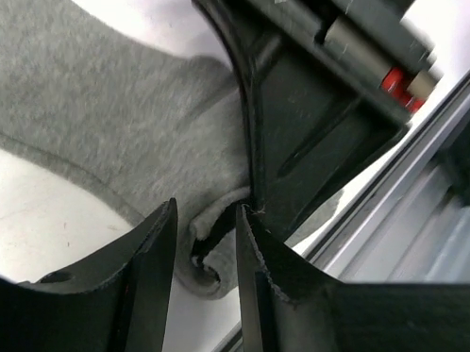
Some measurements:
Should you shift left or right to be lined up with the grey sock at (134, 122)?
Confirmed: left.
How far forward until the jaws are level with the grey sock at (134, 122)?
56 millimeters forward.
